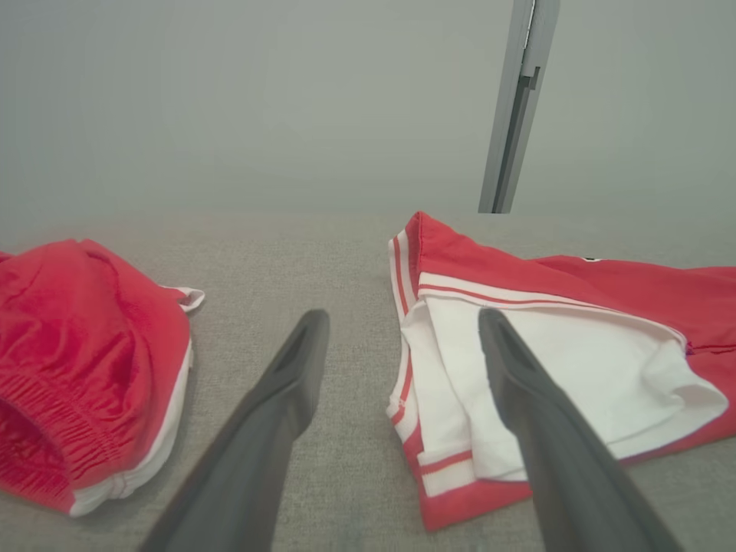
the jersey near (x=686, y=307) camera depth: 0.227 m
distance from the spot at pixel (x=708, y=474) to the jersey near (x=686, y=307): 0.118 m
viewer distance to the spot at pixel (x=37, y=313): 0.197 m
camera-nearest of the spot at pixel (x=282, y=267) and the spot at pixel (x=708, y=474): The spot at pixel (x=708, y=474)
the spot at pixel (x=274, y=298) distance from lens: 0.263 m
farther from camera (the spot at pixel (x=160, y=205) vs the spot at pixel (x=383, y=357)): The spot at pixel (x=160, y=205)
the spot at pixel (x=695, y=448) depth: 0.161 m
